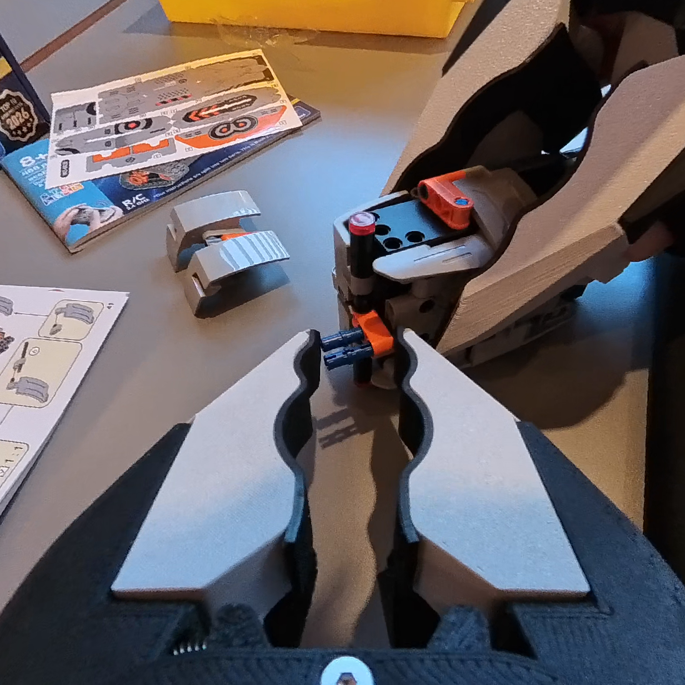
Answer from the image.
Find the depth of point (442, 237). Point (442, 237) sits about 14.3 centimetres away.
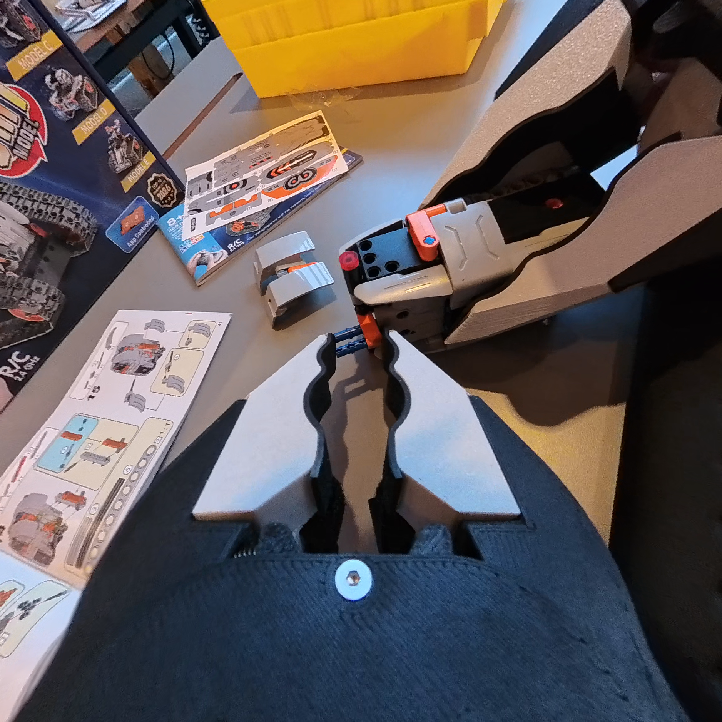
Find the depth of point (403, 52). Point (403, 52) sits about 30.1 centimetres away.
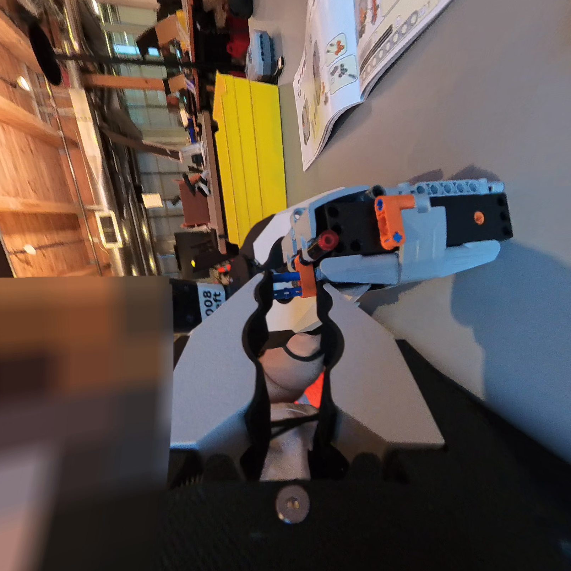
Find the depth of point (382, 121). Point (382, 121) sits about 24.9 centimetres away.
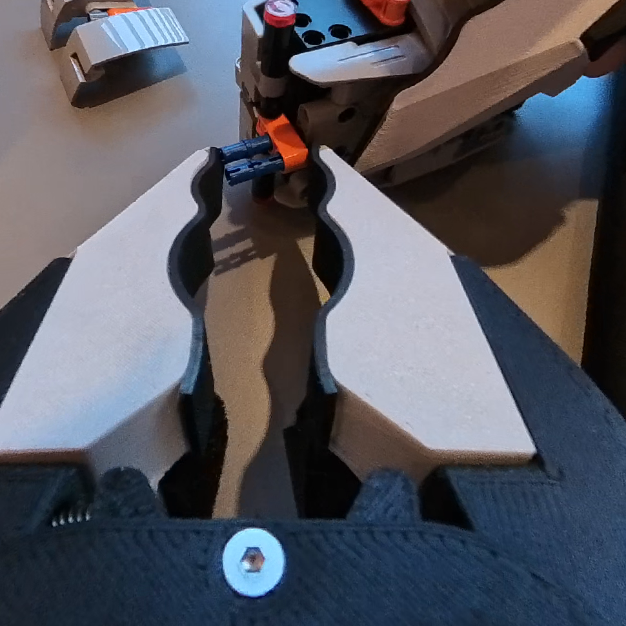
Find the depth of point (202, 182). Point (202, 182) sits about 11.3 centimetres away.
